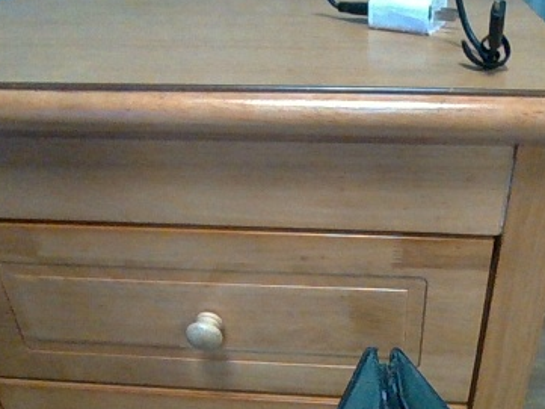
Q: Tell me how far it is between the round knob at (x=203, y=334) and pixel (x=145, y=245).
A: About 6.9cm
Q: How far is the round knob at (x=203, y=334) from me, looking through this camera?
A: About 39.9cm
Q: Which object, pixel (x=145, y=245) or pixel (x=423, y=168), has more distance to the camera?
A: Pixel (x=145, y=245)
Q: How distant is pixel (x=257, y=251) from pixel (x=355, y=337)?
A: About 9.3cm
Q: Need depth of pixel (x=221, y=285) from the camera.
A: About 40.1cm
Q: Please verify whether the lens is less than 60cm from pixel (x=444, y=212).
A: Yes
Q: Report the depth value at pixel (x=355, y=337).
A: About 40.6cm
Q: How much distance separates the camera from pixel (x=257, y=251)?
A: About 38.3cm
